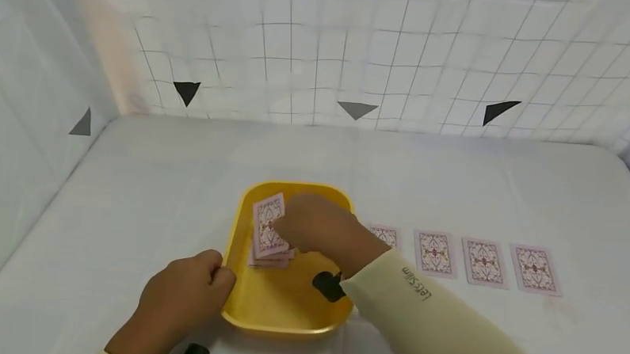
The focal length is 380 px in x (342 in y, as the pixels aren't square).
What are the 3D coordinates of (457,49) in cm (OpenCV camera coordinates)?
(23.1, -22.7, 62.8)

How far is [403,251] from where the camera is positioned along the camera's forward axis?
0.562 meters

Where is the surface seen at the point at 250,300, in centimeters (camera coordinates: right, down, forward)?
(-8.5, 18.0, 48.4)

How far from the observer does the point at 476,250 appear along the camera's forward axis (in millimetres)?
569

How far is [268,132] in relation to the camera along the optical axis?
2.502 feet

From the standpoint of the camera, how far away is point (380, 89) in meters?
0.697

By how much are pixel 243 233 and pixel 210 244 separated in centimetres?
5.3

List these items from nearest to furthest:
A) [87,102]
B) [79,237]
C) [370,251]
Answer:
1. [370,251]
2. [79,237]
3. [87,102]

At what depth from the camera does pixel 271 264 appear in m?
0.524

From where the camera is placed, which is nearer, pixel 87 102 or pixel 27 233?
pixel 27 233

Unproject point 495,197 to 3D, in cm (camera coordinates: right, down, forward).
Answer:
(31.3, 4.1, 66.0)

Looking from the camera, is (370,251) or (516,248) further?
(516,248)

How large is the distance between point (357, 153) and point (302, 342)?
0.396m

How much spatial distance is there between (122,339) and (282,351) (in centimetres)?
18.3

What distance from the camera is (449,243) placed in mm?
575

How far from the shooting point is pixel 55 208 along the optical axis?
579 millimetres

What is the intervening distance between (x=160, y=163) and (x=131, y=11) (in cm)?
27.5

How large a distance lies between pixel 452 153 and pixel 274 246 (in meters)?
0.437

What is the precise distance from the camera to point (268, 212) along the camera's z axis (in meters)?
0.506

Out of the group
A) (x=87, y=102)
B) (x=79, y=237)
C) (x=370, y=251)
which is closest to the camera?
(x=370, y=251)

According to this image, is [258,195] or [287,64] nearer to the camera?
[258,195]

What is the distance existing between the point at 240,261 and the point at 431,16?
1.612 ft

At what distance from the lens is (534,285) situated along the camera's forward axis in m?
0.533
